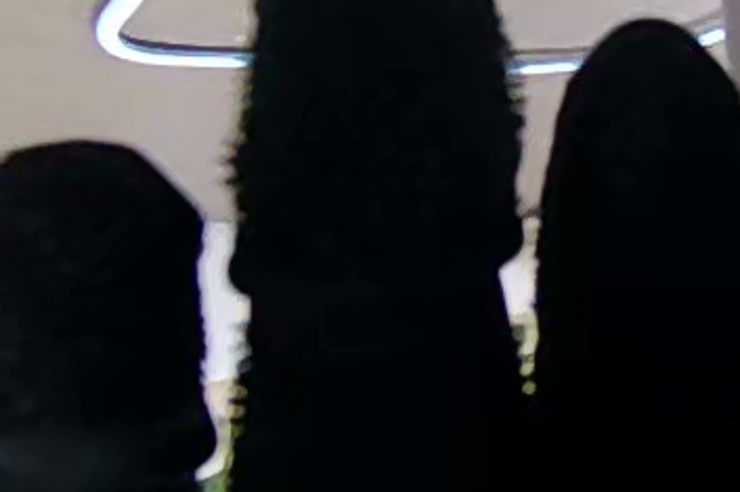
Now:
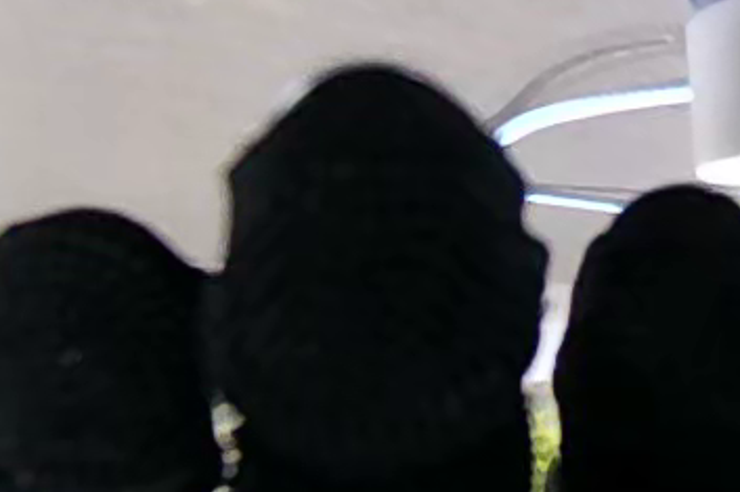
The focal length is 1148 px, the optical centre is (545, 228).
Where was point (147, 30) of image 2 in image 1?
out of view
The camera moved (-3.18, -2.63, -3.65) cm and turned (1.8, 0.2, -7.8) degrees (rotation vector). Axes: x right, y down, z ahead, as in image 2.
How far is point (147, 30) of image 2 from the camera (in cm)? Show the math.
Same point in image 1: out of view, so can't triangulate
Depth ≈ 17.0 cm
